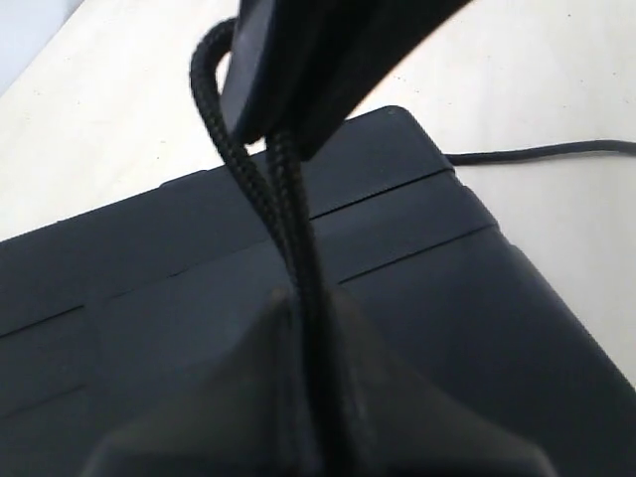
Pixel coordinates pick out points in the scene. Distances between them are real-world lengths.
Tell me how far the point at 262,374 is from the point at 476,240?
164 mm

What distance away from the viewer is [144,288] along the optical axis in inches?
8.80

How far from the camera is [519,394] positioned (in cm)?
17.8

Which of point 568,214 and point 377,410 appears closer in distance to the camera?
point 377,410

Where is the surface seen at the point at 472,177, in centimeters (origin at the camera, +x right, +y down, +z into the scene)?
(9.9, -2.5, 31.1)

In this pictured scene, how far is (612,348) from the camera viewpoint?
0.768ft

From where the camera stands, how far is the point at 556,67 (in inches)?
14.15

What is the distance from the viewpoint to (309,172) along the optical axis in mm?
255

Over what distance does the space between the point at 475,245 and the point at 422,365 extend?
6.1 centimetres

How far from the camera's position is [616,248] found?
265 millimetres

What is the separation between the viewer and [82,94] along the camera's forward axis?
1.438 ft

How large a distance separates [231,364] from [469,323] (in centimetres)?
13.8

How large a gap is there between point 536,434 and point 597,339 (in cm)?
9.3

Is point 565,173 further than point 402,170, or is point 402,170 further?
point 565,173

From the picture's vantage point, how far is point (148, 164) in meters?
0.368

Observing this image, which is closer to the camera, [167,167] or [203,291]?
[203,291]

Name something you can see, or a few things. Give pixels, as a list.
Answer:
- black cord [283,199]

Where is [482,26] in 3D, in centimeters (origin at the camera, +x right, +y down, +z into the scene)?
(13.6, -15.5, 40.4)
